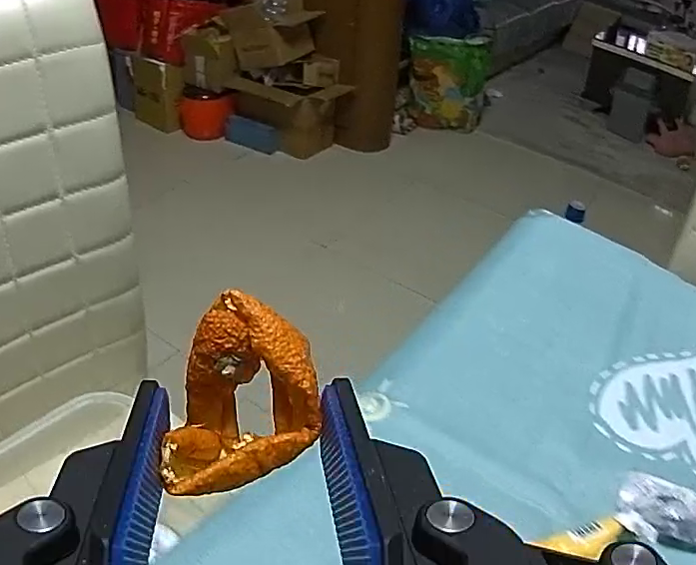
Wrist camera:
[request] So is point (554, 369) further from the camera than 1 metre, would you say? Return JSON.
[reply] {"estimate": false}
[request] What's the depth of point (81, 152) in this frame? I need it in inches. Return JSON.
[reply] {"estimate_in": 19.6}
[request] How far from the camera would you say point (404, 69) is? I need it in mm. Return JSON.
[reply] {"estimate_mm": 2545}
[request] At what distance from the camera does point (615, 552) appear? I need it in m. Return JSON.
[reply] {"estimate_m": 0.071}
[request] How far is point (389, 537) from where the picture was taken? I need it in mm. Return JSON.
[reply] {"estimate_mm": 76}
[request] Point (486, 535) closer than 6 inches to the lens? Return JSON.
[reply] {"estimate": true}
